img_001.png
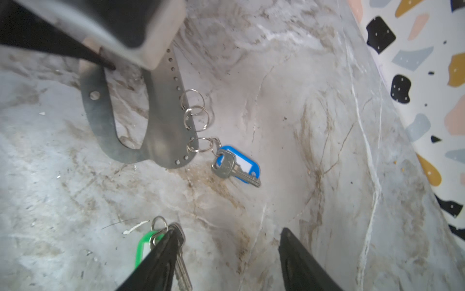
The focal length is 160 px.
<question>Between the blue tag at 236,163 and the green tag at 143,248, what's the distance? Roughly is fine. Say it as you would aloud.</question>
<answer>one hundred millimetres</answer>
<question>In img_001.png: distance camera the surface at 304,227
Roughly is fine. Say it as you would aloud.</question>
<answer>one hundred seventy-five millimetres</answer>
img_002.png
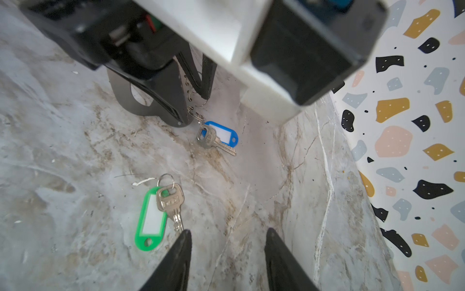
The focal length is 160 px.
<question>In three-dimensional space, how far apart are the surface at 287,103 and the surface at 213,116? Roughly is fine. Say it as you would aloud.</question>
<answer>one hundred fifty-three millimetres</answer>
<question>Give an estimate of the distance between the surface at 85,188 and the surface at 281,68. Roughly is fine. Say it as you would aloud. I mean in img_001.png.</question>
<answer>two hundred thirty-five millimetres</answer>
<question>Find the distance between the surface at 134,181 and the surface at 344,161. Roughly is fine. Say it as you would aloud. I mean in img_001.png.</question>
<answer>two hundred forty-three millimetres</answer>
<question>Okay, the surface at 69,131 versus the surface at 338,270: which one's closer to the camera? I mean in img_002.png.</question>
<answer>the surface at 69,131</answer>
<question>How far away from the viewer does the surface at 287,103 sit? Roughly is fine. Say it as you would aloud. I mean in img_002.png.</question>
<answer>sixty millimetres</answer>
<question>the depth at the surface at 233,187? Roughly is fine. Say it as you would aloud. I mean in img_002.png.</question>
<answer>one hundred ninety-two millimetres</answer>
